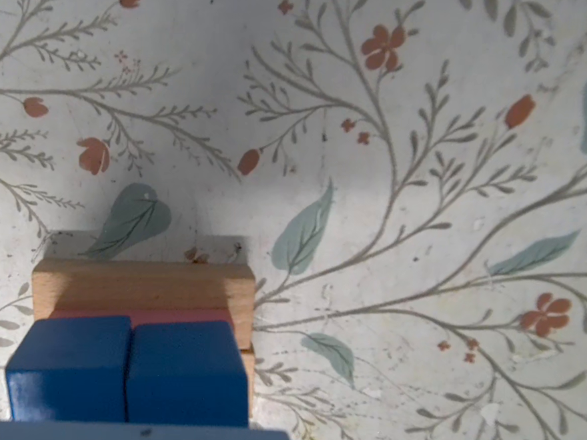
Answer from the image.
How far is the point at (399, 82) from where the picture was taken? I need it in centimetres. Somewhere near 16.4 centimetres.
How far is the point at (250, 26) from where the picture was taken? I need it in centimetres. Somewhere near 14.8 centimetres.
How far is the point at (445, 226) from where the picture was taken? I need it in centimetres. Somewhere near 17.9 centimetres.
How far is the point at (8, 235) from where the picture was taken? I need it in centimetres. Somewhere near 13.9 centimetres.
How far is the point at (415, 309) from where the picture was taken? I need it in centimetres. Somewhere near 18.3 centimetres.
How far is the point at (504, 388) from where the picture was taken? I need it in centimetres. Somewhere near 19.9 centimetres.
